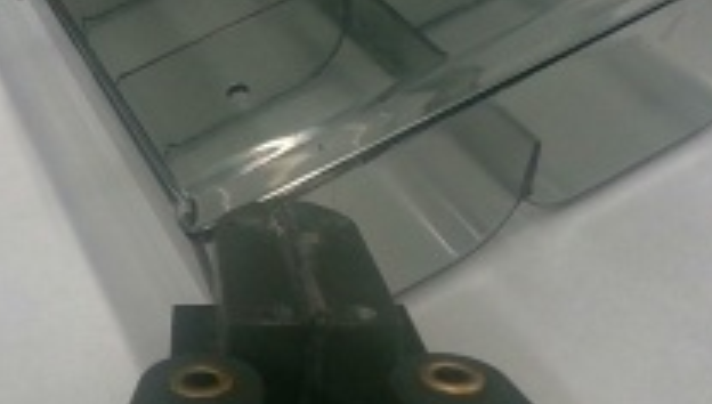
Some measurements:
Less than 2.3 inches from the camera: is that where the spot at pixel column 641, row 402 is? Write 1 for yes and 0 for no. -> 0
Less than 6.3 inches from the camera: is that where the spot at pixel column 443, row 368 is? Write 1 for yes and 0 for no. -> 1
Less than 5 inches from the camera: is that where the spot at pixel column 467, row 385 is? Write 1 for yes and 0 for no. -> 1
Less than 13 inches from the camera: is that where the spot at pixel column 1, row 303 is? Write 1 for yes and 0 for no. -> 1
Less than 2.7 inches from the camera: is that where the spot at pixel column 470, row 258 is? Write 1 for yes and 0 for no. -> 0
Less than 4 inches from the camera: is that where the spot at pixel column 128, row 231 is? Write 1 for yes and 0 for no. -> 0
